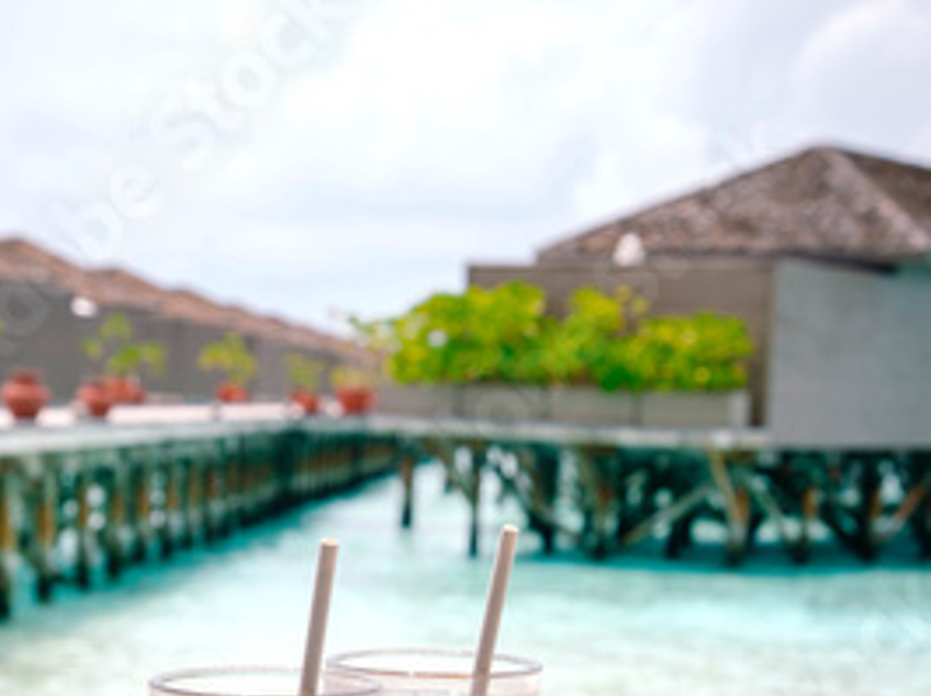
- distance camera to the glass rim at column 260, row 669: 116.2 cm.
